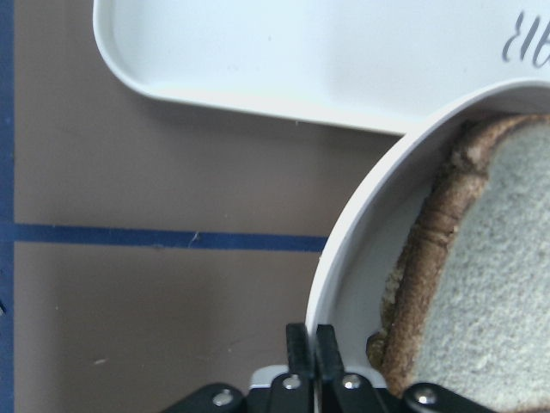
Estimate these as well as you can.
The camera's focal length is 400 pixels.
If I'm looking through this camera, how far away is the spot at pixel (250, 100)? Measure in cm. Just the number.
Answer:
24.0
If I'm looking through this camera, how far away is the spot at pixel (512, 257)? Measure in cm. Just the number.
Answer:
17.4
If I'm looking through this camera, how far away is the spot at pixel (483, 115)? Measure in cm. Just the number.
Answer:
16.1
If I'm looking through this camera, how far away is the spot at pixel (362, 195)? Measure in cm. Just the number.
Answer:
15.4
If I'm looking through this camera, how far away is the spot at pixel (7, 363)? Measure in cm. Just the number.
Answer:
23.3
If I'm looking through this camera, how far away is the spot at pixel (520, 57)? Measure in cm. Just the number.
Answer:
27.5
